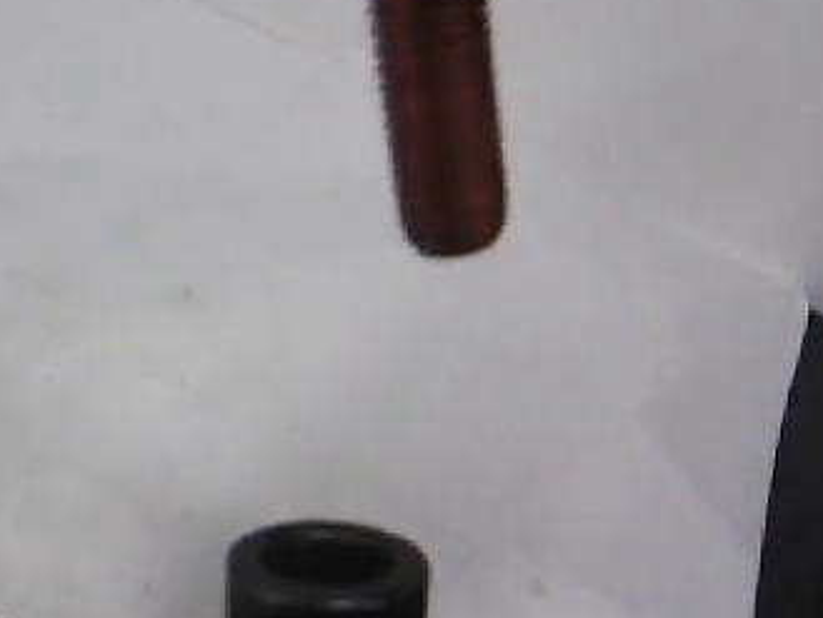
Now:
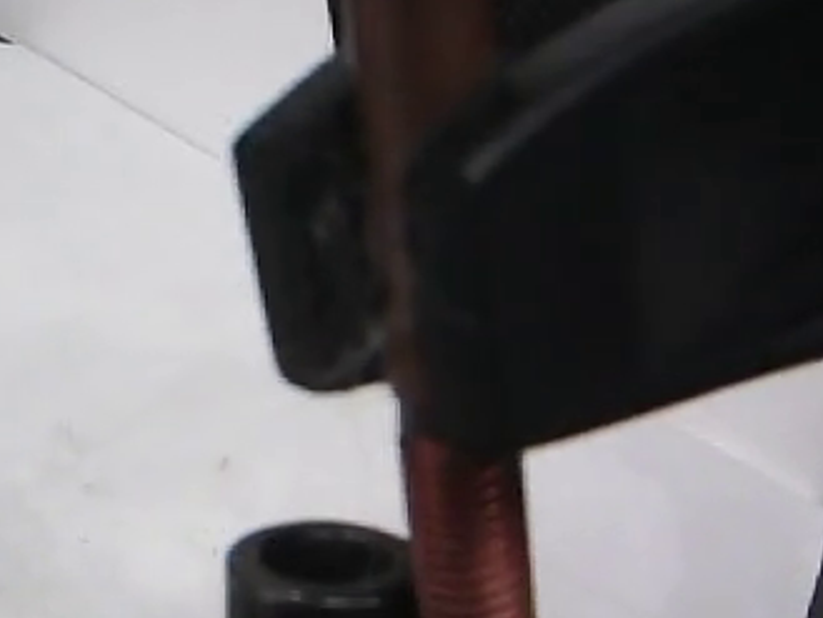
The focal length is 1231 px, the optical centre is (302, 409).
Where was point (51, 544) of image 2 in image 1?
[12, 386]
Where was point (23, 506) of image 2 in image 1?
out of view
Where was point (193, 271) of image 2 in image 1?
[144, 101]
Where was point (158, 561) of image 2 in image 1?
[125, 396]
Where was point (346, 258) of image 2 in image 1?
moved
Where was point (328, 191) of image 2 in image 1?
moved
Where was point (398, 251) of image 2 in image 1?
moved
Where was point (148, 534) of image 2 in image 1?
[113, 369]
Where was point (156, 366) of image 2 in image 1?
[110, 201]
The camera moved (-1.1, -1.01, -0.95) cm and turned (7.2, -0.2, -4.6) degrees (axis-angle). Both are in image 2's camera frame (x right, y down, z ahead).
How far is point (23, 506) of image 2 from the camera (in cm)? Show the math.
In image 1: out of view, so can't triangulate
Depth ≈ 44.2 cm
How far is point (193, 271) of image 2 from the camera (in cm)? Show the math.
In image 1: (144, 101)
Lens distortion: small
Corrected for the turn = (144, 101) rotated by (-7.2, 0.2, 4.6) degrees = (171, 250)
Shift in x = 171 - 193 = -22 px
Pixels from centre = 171 - 302 = -131 px
Depth = (focal length × move right - pixels from centre × move ahead) / shift = (1231 × (-1.1) - (-131) × (-0.95)) / (-22) = (-1354.1 - 124.45) / (-22) = -1478.55 / (-22) = 67.2 cm
